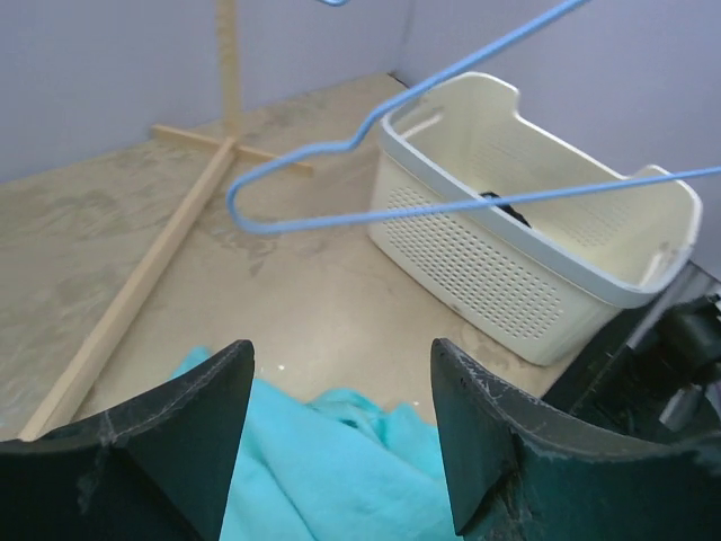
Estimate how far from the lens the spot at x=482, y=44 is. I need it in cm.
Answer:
86.9cm.
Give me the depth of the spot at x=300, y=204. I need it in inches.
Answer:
27.2in.
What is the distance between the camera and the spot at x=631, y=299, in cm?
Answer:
42.1cm.
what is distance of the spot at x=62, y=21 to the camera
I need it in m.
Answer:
0.550m.
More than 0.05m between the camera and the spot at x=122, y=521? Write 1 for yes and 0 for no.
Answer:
1
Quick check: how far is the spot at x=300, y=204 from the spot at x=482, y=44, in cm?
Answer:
51.7cm.
